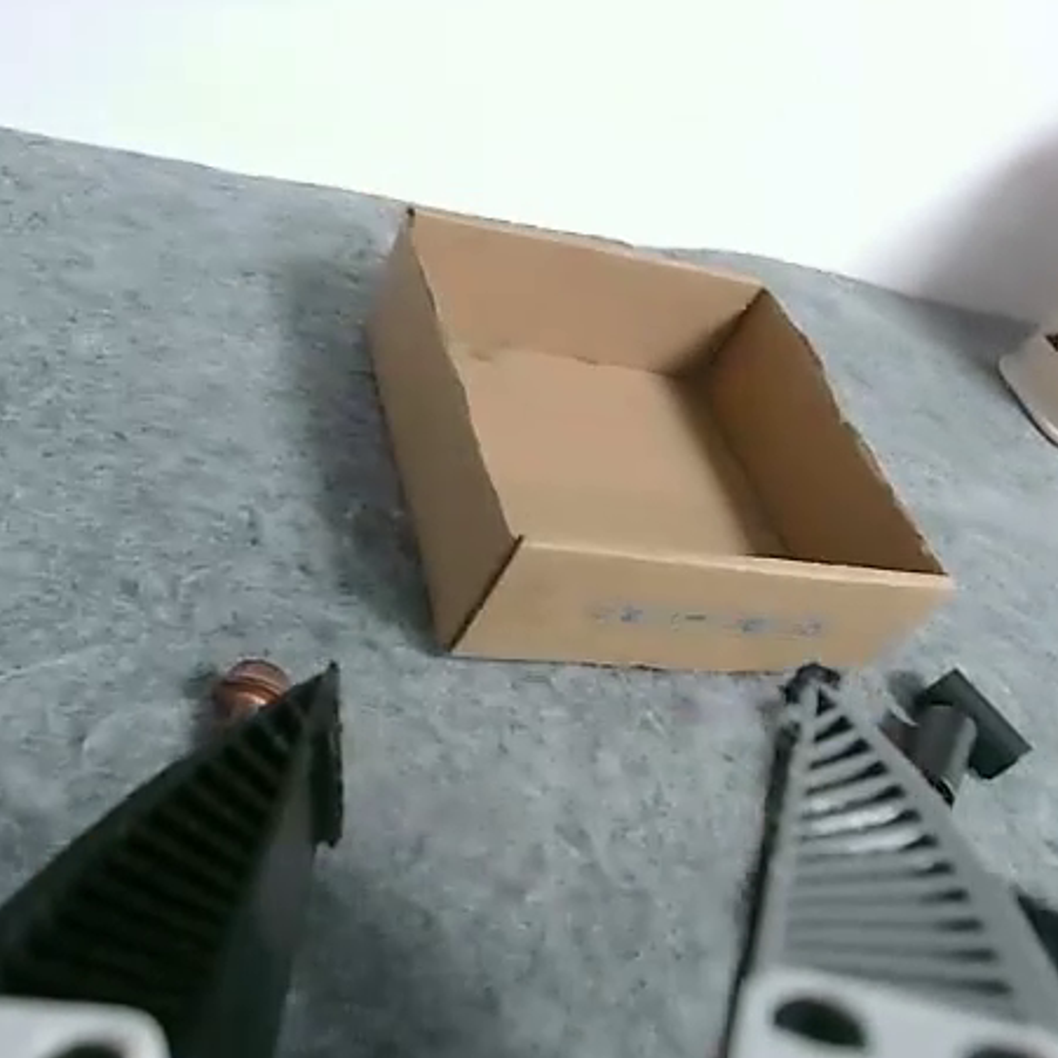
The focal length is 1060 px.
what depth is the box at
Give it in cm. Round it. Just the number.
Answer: 30
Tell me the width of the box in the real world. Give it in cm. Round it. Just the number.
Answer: 16
